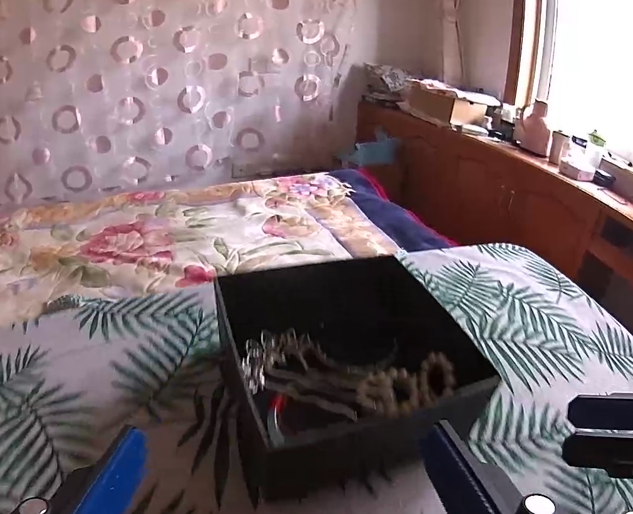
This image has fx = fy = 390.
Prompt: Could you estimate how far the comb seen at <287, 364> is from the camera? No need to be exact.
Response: 24cm.

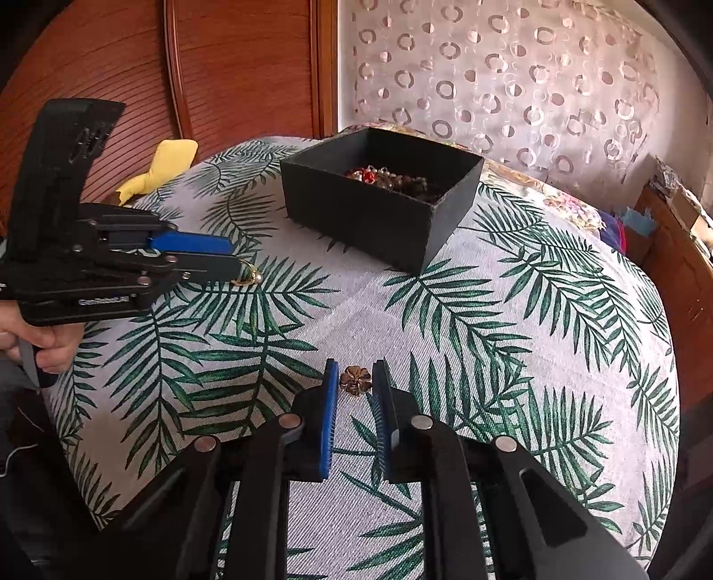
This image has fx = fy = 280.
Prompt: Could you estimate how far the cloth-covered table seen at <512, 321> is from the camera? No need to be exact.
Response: 16cm.

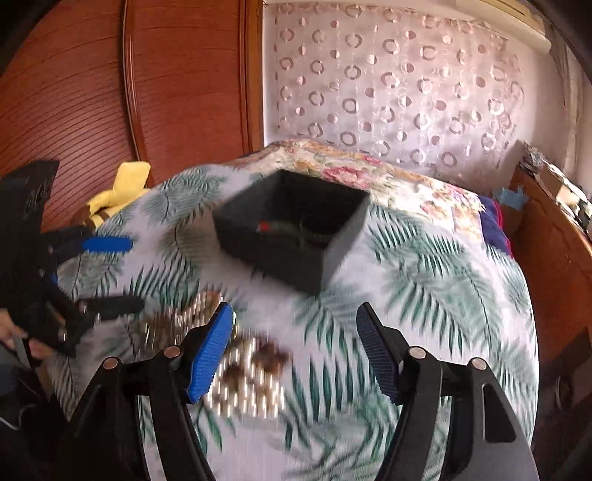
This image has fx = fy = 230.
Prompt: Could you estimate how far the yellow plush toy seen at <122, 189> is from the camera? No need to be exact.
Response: 50cm.

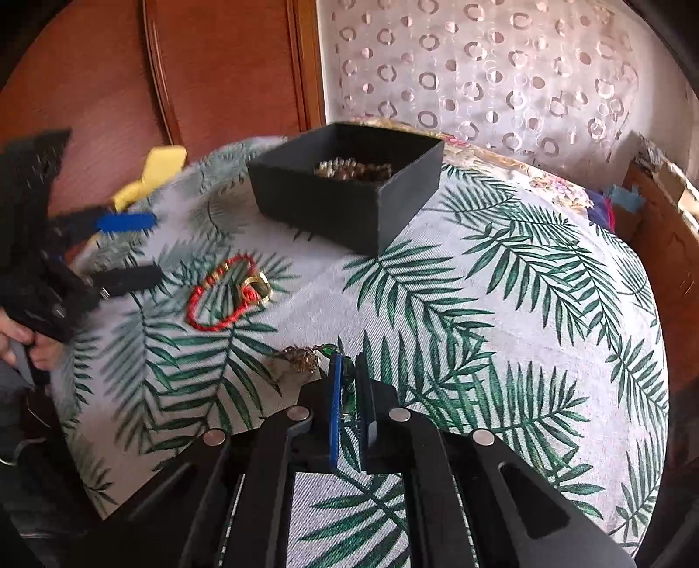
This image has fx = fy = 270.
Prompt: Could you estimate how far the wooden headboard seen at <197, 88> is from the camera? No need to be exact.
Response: 62cm.

